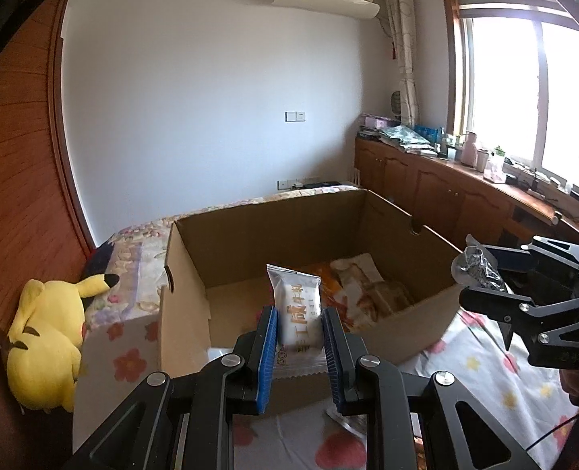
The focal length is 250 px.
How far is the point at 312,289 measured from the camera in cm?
12.3

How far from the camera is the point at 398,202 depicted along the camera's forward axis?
1.63 metres

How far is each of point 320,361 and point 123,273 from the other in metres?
0.85

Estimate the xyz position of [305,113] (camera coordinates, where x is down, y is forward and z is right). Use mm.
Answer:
(-930, 1733, 114)

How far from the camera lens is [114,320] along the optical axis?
497 mm

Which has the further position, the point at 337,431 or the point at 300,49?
the point at 300,49

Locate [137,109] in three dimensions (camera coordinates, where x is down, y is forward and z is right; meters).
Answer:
(-0.881, 1.315, -1.052)

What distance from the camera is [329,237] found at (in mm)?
369

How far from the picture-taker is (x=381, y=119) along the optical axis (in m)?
1.70

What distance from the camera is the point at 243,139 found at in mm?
1698

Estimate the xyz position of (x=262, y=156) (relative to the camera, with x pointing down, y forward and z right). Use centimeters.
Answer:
(-59.3, 180.2, -20.7)

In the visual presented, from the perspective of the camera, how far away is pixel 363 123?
1879mm

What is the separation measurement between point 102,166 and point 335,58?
1921mm

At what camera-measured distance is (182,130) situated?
1.51 m

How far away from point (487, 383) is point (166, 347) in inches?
12.67

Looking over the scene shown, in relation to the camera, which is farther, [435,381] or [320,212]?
[320,212]

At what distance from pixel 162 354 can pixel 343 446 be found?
0.557 feet

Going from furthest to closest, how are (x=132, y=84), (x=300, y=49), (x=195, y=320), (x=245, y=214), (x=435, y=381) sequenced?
(x=300, y=49), (x=132, y=84), (x=245, y=214), (x=195, y=320), (x=435, y=381)

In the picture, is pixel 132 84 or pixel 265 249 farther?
pixel 132 84

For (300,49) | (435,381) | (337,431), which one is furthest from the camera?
(300,49)

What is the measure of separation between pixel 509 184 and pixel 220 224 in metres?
1.48

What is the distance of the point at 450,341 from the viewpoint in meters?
0.24

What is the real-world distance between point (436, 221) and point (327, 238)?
1.27 metres
